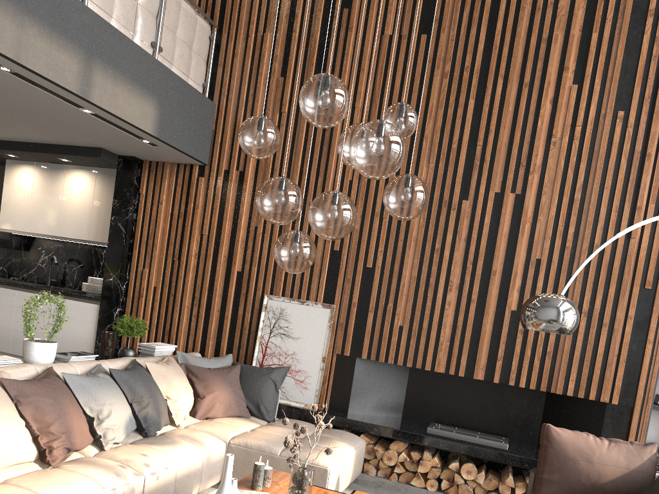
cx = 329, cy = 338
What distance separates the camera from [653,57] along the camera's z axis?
4.43 m

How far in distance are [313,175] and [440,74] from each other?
55.6 inches

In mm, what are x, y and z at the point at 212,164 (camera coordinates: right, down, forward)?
(-1165, -1740, 5619)

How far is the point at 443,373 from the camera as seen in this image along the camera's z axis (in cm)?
543

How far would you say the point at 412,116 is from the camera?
8.42 feet

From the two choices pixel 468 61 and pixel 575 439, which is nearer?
pixel 575 439

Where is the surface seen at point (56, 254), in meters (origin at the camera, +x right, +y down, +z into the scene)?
(-3.33, -1.03, 6.86)

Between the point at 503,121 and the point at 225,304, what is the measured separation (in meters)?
3.05

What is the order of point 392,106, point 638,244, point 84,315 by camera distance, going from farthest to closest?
1. point 84,315
2. point 638,244
3. point 392,106

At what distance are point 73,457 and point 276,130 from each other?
7.09 feet

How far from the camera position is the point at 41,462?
10.1 feet

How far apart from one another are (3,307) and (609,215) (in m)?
6.24

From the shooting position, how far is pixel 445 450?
4822 mm

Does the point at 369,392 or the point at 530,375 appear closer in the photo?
the point at 530,375

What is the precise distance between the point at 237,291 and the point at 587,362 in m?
3.25

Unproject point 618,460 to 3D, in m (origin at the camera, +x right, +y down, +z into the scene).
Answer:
(1.86, 0.79, 3.63)

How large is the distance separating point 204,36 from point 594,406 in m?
4.89

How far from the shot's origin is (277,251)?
3.07 metres

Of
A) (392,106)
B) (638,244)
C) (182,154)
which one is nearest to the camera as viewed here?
(392,106)

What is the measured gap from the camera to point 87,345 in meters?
6.01

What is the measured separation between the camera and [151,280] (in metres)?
5.86

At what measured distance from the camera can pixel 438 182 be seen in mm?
4958

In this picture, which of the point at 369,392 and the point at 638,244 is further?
the point at 369,392
